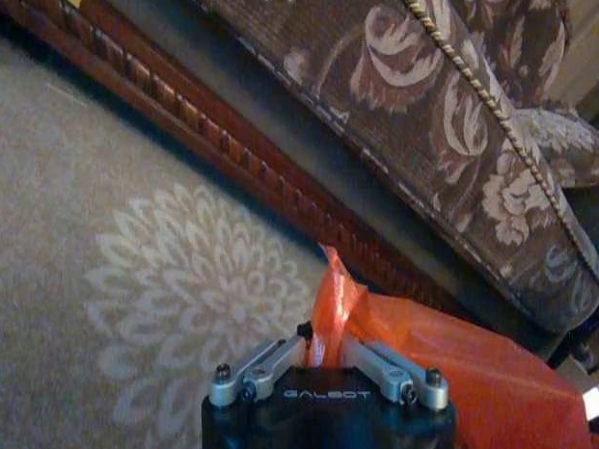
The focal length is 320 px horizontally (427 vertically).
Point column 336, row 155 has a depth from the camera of 60 cm.
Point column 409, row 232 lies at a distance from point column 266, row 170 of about 35 cm.
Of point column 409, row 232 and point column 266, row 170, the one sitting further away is point column 409, row 232.
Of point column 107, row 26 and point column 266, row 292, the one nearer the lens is point column 107, row 26.
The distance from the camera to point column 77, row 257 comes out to 39 cm.
